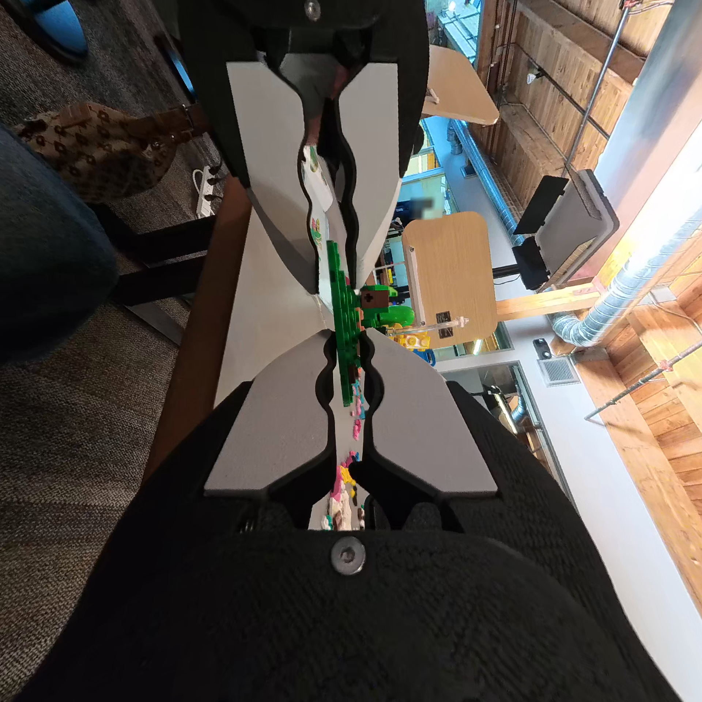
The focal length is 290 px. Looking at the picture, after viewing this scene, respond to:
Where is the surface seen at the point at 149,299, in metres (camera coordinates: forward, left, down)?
(0.877, 0.600, -0.153)

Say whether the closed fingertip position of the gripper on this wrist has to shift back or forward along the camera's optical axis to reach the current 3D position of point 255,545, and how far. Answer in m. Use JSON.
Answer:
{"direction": "back", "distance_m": 0.094}

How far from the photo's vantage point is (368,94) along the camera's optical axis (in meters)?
0.12

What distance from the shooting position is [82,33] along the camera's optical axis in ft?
2.86

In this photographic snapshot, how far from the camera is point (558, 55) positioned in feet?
12.66

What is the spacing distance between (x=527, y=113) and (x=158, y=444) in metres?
6.75

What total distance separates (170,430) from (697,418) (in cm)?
368.6

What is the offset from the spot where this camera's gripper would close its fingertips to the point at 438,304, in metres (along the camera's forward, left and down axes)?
(0.646, -0.235, -0.118)

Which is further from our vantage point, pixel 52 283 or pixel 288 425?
pixel 52 283

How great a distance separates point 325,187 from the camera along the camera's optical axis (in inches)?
20.02

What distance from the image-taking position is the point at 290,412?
3.27 inches

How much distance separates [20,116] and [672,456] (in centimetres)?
516.1

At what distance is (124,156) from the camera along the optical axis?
19.48 inches

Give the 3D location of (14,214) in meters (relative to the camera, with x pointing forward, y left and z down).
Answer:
(0.203, 0.232, -0.094)

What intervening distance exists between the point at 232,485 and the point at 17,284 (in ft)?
0.91

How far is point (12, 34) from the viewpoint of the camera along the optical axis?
726mm

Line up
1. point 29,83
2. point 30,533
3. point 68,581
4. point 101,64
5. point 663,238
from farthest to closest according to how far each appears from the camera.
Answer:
point 663,238 → point 101,64 → point 29,83 → point 68,581 → point 30,533

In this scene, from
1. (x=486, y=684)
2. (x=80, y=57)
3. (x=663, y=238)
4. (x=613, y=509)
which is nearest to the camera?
(x=486, y=684)

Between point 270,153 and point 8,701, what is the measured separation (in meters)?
1.03

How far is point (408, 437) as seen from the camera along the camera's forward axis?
0.08 meters

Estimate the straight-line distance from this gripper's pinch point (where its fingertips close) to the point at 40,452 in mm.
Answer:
878

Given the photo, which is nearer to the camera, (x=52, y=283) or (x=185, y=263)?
(x=52, y=283)

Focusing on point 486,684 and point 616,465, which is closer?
point 486,684

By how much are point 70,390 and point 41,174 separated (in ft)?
2.33

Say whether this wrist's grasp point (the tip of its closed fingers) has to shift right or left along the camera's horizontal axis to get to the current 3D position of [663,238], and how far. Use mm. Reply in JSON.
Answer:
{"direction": "right", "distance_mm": 2091}

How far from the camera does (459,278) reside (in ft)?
2.59

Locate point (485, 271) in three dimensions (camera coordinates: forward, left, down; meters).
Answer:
(0.797, -0.363, -0.214)
